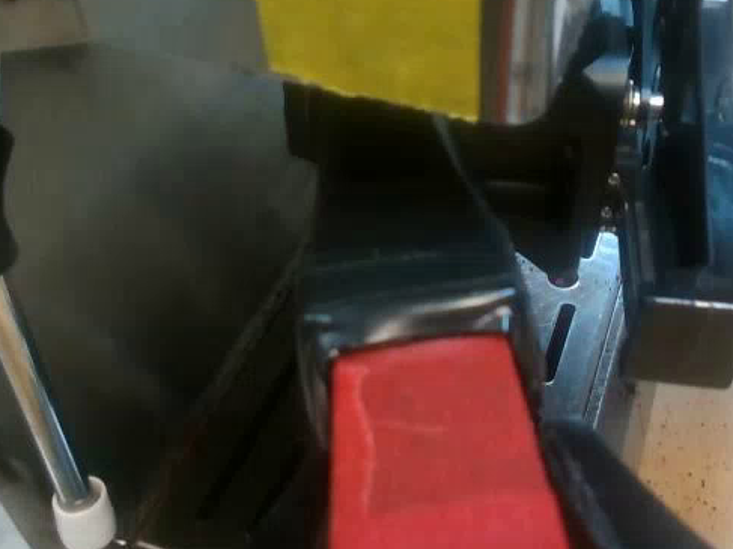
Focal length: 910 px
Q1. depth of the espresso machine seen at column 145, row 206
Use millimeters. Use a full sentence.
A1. From the viewpoint of this photo, the espresso machine seen at column 145, row 206 is 238mm away.

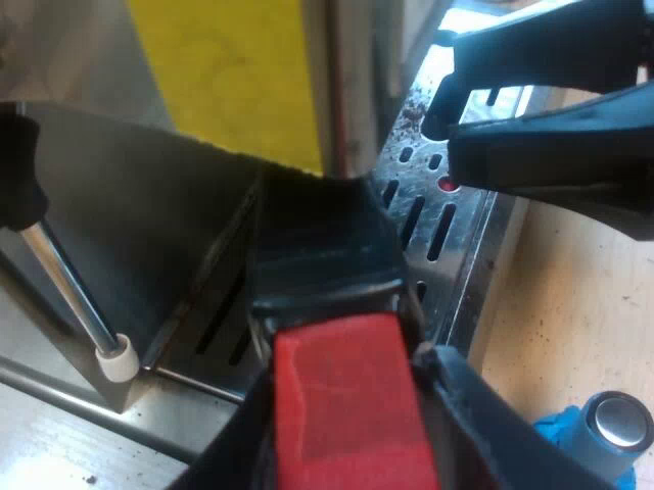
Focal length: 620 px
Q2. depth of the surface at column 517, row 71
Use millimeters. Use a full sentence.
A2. From the viewpoint of this photo, the surface at column 517, row 71 is 262mm away.

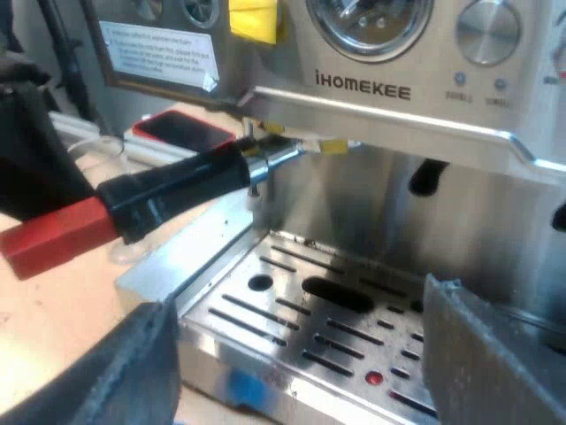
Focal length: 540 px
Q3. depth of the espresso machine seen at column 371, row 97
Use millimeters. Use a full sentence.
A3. From the viewpoint of this photo, the espresso machine seen at column 371, row 97 is 205mm away.

